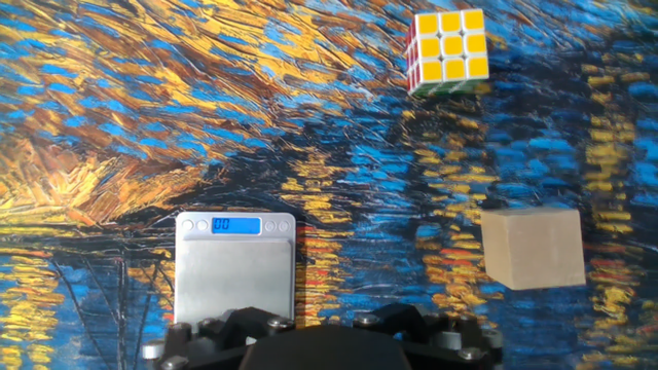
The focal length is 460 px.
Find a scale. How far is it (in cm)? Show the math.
Location: (233, 245)
Edges: (175, 270), (294, 272)
Apparent size = √((294 − 175)² + (272 − 270)²) = 119 px
Actual size ≈ 10.3 cm
Distance = focal length × actual size ÷ apparent size = 460 × 10.3 ÷ 119 = 39.8 cm
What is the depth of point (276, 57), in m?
0.42
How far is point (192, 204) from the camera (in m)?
0.42
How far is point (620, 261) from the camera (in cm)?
42.9
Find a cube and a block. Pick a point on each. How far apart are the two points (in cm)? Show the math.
Cube: pixel (446, 37), depth ≈ 37.3 cm
Block: pixel (531, 235), depth ≈ 36.5 cm
Difference in the image plane ≈ 17.0 cm
Depth difference = 37.3 − 36.5 = 0.8 cm
Distance = √(difference in the image plane² + depth difference²) = √(17.0² + 0.8²) = 17.0 cm
